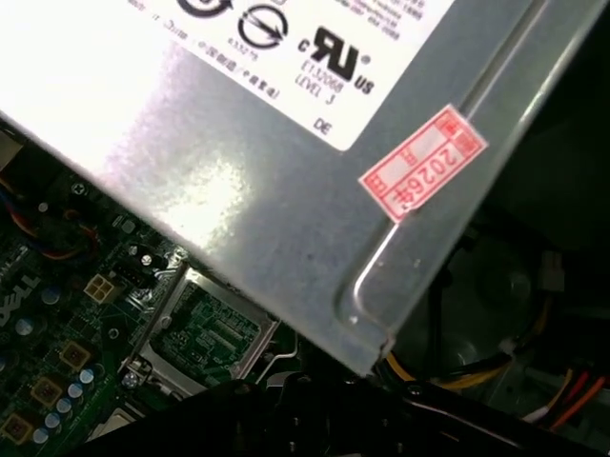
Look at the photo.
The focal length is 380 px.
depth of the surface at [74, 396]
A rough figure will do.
163 millimeters

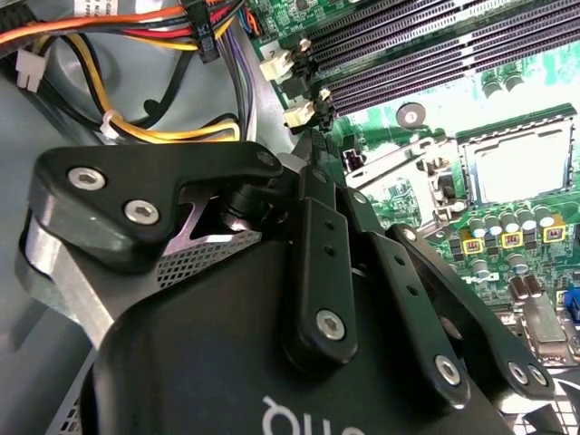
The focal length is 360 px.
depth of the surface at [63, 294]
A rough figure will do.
76 millimeters

